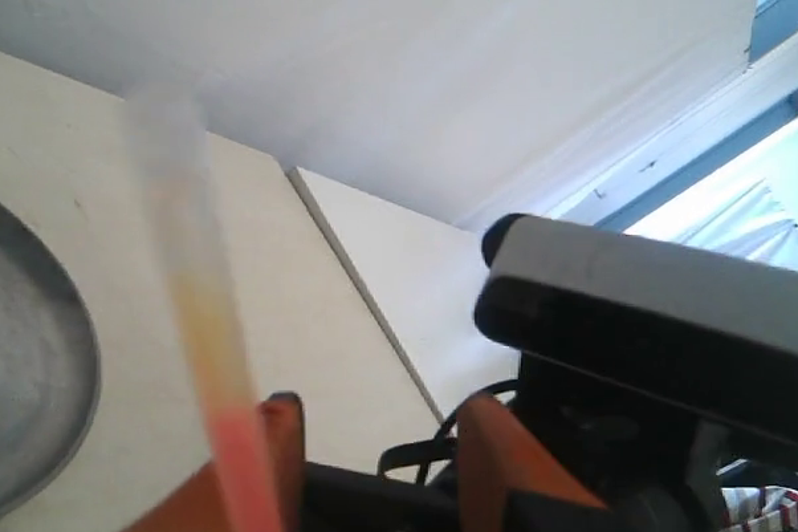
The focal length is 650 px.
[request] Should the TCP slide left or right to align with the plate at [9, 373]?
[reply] Left
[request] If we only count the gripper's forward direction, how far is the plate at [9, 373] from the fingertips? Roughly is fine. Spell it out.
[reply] Twenty-five centimetres
